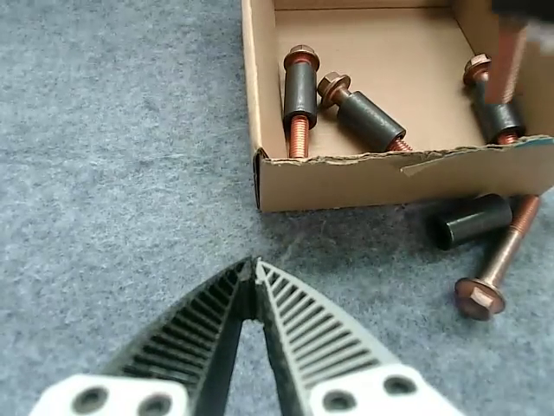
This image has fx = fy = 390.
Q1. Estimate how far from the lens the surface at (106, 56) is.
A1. 24.4 cm

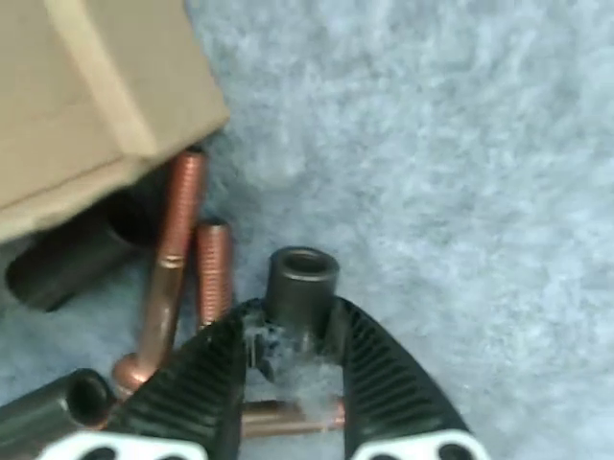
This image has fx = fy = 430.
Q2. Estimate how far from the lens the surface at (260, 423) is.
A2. 12.5 cm

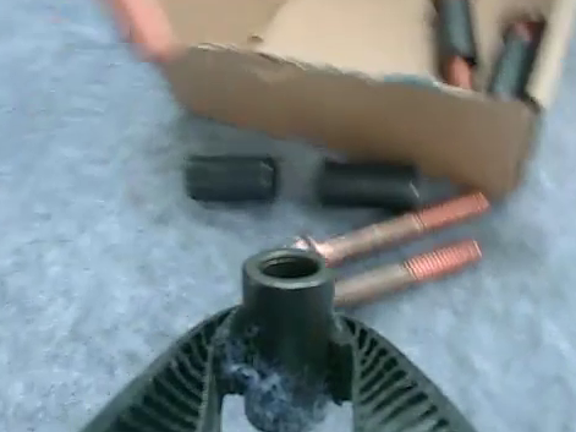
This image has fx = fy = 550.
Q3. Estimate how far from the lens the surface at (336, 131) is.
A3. 21.5 cm

